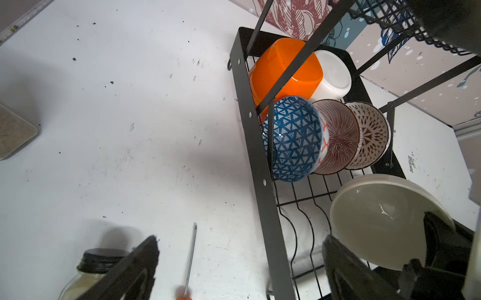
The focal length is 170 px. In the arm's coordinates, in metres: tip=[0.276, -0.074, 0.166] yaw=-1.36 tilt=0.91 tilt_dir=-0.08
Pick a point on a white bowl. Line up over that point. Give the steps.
White bowl: pixel (379, 205)
Spot straight below the gripper: (198, 230)
Error right in the image ≈ 0.224 m
Error up in the image ≈ 0.027 m
Image right, in the arm's axes = (cos(yaw), sin(yaw)) = (cos(-1.36), sin(-1.36)) = (0.209, -0.978)
Image up, in the arm's axes = (-sin(yaw), cos(yaw)) = (0.978, 0.209)
Move = error right × image right + error up × image up = 0.224 × (0.209, -0.978) + 0.027 × (0.978, 0.209) = (0.073, -0.213) m
Target = tip + move = (0.276, -0.074) + (0.073, -0.213) = (0.349, -0.287) m
Distance to move = √(0.073² + (-0.213)²) = 0.225 m
Lined up before the move (within 0.02 m)? 0.225 ≥ 0.02, so no
